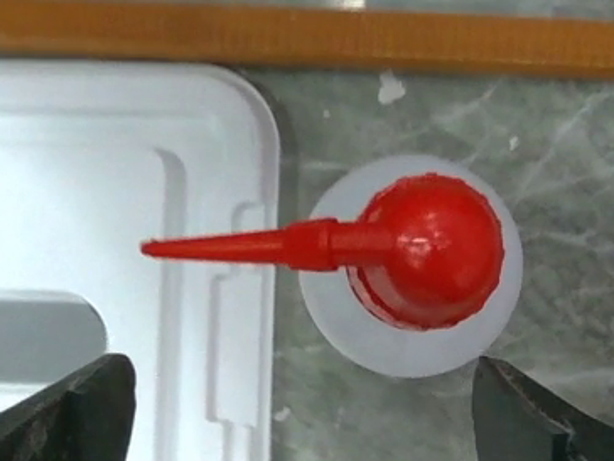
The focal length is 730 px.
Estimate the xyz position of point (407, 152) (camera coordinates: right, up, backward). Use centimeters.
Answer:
(4.0, 3.0, -29.2)

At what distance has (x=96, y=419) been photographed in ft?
0.437

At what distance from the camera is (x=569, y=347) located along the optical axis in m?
0.279

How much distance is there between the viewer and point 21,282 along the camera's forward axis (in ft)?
0.912

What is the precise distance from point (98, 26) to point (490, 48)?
14.6cm

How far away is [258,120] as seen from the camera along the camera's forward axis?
0.921ft

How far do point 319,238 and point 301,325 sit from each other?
0.468 feet

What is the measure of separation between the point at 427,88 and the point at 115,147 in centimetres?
12.4

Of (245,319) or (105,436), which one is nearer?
(105,436)

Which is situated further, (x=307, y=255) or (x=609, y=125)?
(x=609, y=125)

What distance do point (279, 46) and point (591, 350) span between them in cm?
16.6

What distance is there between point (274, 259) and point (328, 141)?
0.150m

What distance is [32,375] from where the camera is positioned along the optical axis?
27.4cm

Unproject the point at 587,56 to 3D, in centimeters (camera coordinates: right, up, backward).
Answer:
(10.3, 6.4, -27.0)

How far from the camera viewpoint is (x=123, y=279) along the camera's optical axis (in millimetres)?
277

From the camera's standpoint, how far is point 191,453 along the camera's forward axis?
0.268 meters

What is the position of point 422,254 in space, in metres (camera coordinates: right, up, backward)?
(0.022, -0.005, -0.141)

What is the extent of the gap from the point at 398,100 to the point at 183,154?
8.8 cm

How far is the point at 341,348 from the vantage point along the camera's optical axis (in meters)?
0.266

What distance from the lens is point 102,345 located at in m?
0.274

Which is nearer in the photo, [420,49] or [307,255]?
[307,255]
